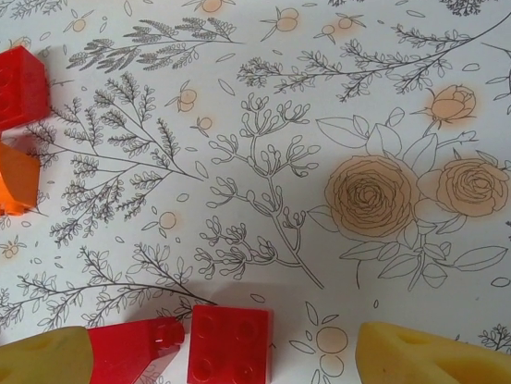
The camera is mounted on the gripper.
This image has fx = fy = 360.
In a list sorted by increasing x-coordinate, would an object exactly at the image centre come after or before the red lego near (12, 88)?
After.

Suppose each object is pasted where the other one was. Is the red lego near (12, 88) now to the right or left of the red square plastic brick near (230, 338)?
Right.

